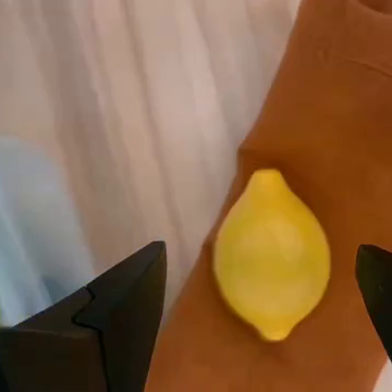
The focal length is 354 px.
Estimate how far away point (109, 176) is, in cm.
17.3
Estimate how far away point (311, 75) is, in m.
0.109
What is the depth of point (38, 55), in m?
0.168
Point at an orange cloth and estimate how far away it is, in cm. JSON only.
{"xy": [380, 120], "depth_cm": 11.5}
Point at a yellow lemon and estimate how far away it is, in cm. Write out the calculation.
Location: (271, 256)
Opposite edges: (227, 214), (319, 302)
Size in the image = sqrt((319 - 227)^2 + (302 - 214)^2) = 127 px
Actual size ≈ 4.7 cm
Depth = focal length * actual size / size in the image = 354 * 4.7 / 127 = 13.1 cm
